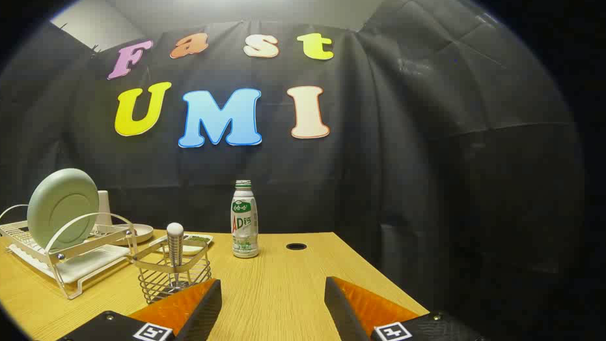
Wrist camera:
Give a pixel on a light wooden table, and its distance along the optical axis in mm.
=> <272, 333>, 143 millimetres
What's the spatial distance between the spot at pixel <122, 90> and the spot at pixel <399, 181>, in mm?
=> 1410 millimetres
how far is it the spot at pixel <260, 59> to the spot at pixel <265, 282>
Report lengths in mm.
=> Estimated: 1070 millimetres.
